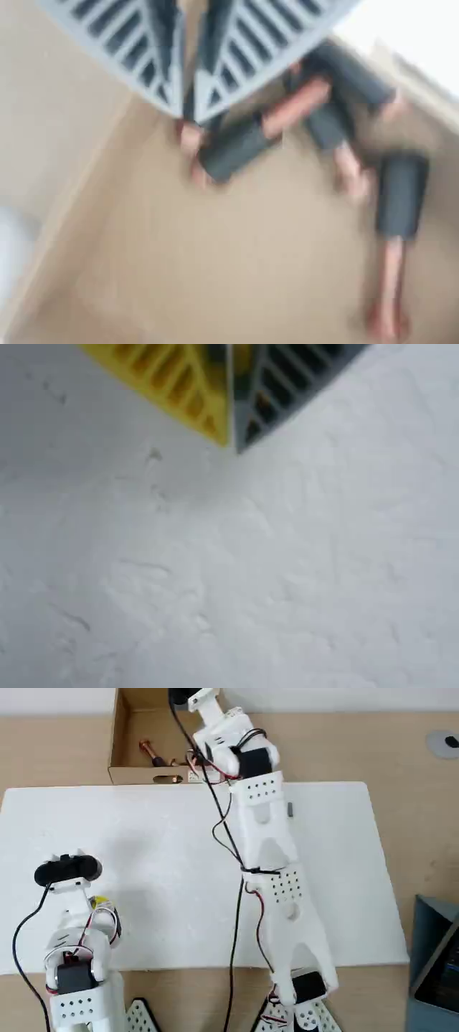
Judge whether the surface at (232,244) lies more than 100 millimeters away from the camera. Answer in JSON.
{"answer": true}

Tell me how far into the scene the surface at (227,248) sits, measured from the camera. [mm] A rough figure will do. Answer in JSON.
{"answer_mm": 232}

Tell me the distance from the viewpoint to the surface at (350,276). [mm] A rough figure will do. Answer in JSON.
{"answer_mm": 222}

